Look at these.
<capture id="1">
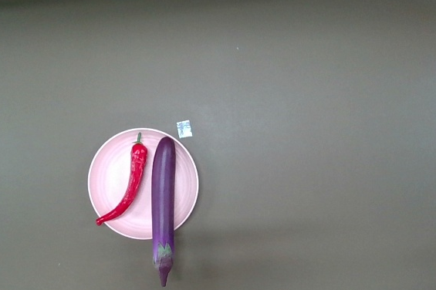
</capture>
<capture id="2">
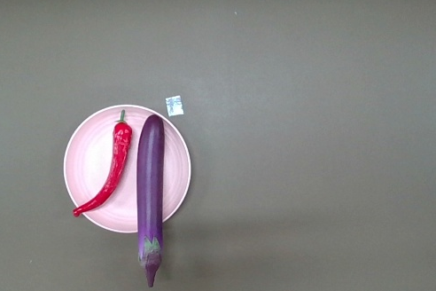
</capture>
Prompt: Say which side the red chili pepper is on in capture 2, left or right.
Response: Left.

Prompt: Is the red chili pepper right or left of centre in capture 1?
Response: Left.

